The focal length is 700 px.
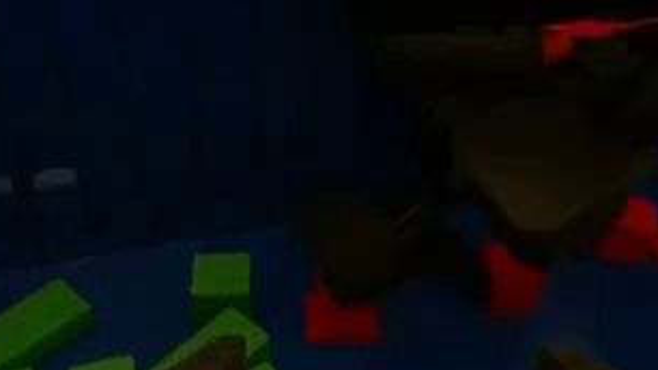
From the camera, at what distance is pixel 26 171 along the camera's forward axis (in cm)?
36.9

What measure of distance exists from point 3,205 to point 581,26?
307 mm

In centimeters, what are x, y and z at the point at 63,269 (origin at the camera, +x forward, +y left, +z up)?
(40.5, 15.8, -5.1)

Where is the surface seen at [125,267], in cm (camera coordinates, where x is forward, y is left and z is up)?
(40.8, 12.1, -5.0)

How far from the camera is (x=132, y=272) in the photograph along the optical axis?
1.330 feet

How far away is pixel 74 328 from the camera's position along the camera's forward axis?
0.358m

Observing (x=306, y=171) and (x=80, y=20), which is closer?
(x=80, y=20)

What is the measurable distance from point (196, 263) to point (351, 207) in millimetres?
96

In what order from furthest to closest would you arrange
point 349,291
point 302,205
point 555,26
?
point 302,205
point 349,291
point 555,26

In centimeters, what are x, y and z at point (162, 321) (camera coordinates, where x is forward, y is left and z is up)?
(37.8, 9.3, -7.6)

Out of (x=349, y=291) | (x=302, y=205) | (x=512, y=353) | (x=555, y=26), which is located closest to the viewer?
(x=555, y=26)

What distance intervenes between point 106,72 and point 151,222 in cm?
10.0

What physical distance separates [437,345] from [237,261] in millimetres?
118

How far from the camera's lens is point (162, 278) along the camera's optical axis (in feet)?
1.319

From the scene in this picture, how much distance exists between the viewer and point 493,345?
375 mm

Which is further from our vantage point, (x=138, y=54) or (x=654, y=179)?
(x=654, y=179)

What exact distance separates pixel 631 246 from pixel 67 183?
12.95 inches

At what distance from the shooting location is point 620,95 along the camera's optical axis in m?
0.242

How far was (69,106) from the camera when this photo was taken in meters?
0.355

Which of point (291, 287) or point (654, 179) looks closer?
point (291, 287)

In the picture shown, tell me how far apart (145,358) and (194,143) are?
0.393 ft

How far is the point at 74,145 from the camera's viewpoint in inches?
14.50

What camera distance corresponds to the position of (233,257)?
1.231 feet
